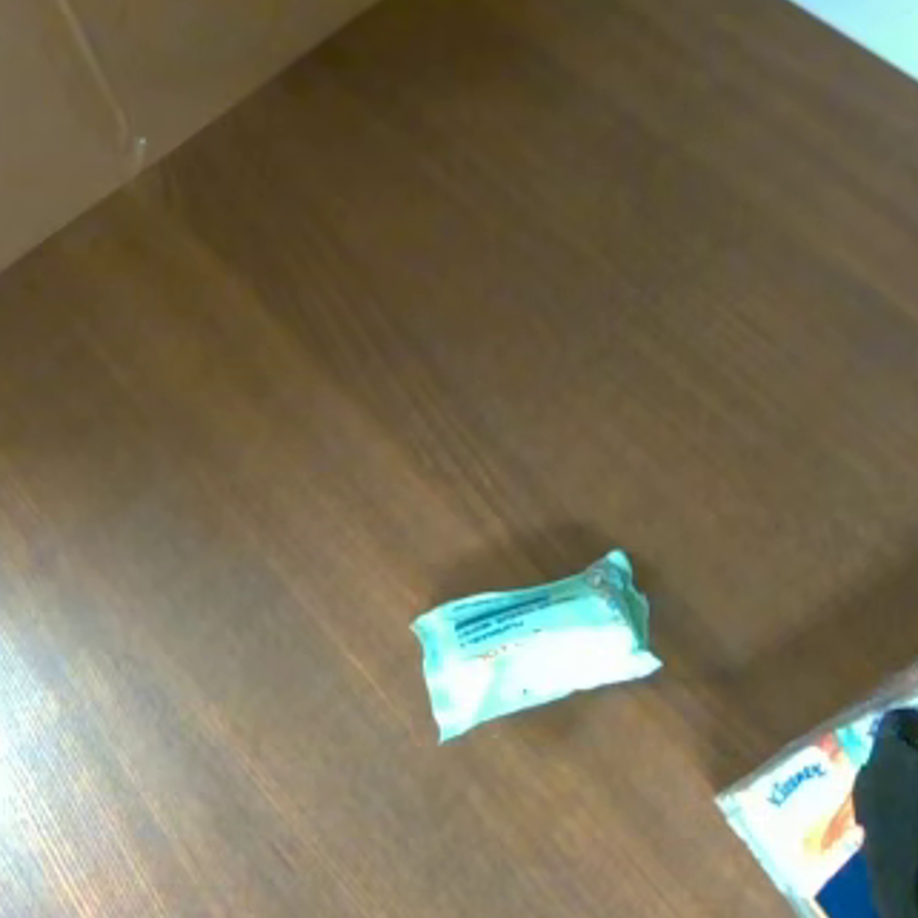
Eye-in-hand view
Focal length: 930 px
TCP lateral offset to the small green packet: right: 56 mm
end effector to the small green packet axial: 290 mm
